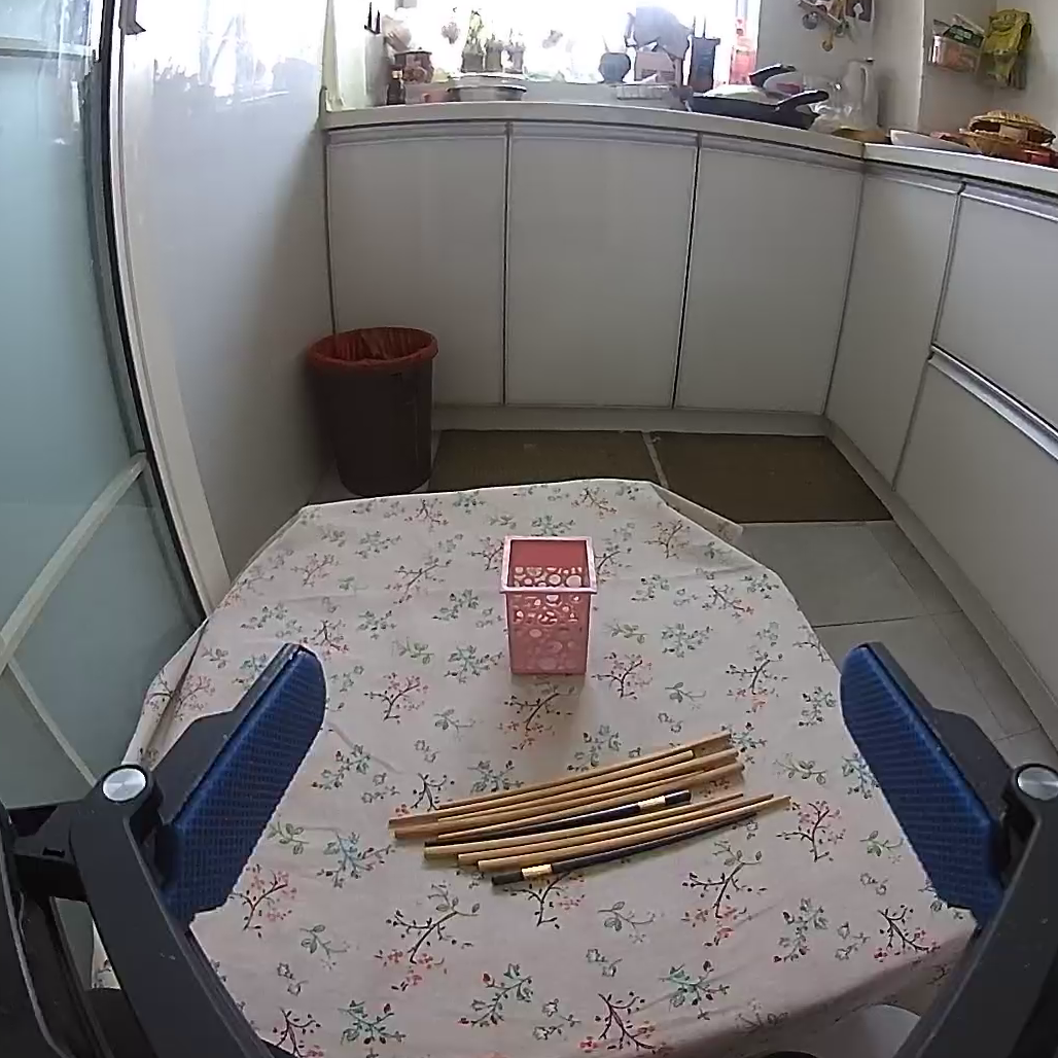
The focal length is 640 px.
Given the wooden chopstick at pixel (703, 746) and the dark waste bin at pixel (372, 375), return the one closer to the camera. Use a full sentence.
Comparing the wooden chopstick at pixel (703, 746) and the dark waste bin at pixel (372, 375), the smaller distance from the camera belongs to the wooden chopstick.

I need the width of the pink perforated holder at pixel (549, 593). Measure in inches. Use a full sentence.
To grasp the pink perforated holder at pixel (549, 593), the gripper must open about 3 inches.

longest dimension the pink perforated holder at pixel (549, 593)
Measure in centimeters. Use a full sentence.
End to end, the pink perforated holder at pixel (549, 593) spans about 12 centimeters.

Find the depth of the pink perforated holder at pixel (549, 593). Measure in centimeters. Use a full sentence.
The pink perforated holder at pixel (549, 593) is at a depth of 50 centimeters.

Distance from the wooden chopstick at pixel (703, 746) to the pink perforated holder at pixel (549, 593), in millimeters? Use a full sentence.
Measured point to point, the pink perforated holder at pixel (549, 593) and the wooden chopstick at pixel (703, 746) are 179 millimeters apart.

